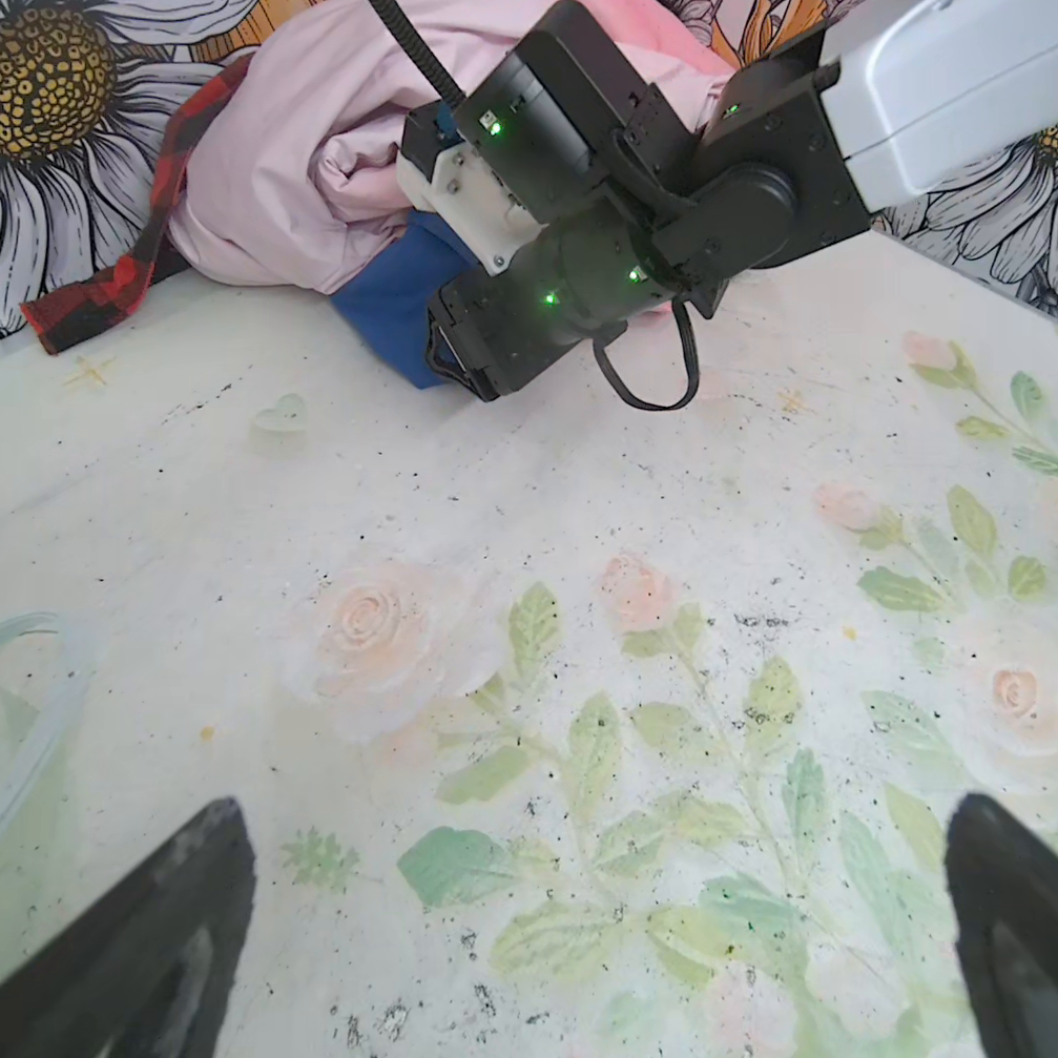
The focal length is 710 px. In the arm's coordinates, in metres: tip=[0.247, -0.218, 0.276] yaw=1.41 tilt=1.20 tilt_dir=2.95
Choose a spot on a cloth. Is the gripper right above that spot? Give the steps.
Cloth: at (295, 206)
Spot straight below the gripper: (546, 1035)
Gap right in the picture ≈ -0.176 m
Gap up in the picture ≈ 0.375 m
Picture right, in the arm's axes = (cos(yaw), sin(yaw)) = (cos(1.41), sin(1.41)) = (0.160, 0.987)
Picture up, in the arm's axes = (-sin(yaw), cos(yaw)) = (-0.987, 0.160)
Move = gap right × picture right + gap up × picture up = -0.176 × (0.160, 0.987) + 0.375 × (-0.987, 0.160) = (-0.398, -0.114) m
New position = tip + move = (0.247, -0.218) + (-0.398, -0.114) = (-0.151, -0.332) m
Length of the move = √((-0.398)² + (-0.114)²) = 0.414 m
Lined up (within 0.02 m)? 0.414 ≥ 0.02, so no
